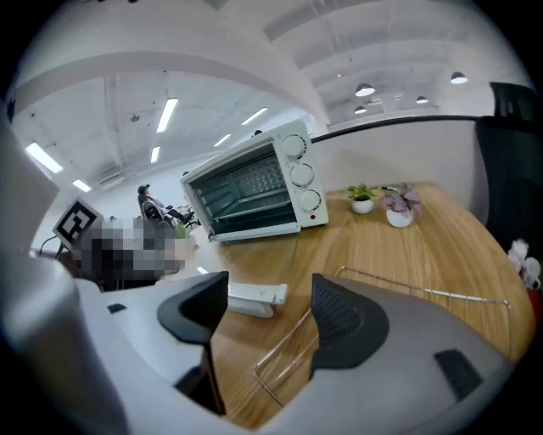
Point (x=212, y=179) and point (x=174, y=153): distance? [feet]

18.6 ft

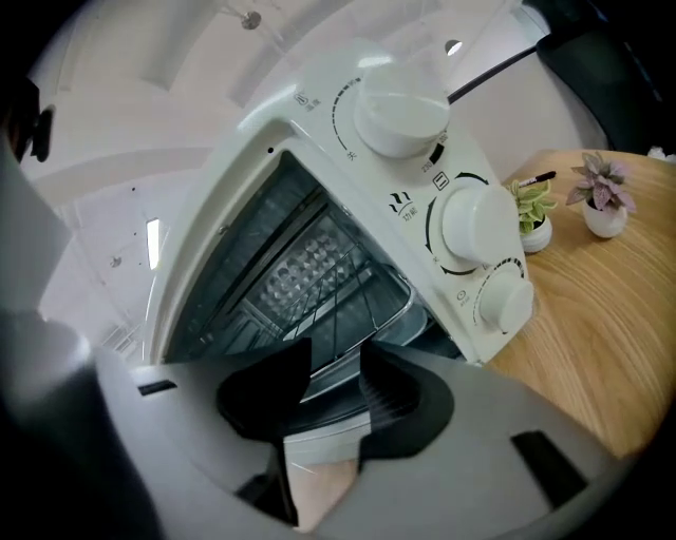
Point (x=420, y=369) and point (x=393, y=154): distance? [feet]

0.3 ft

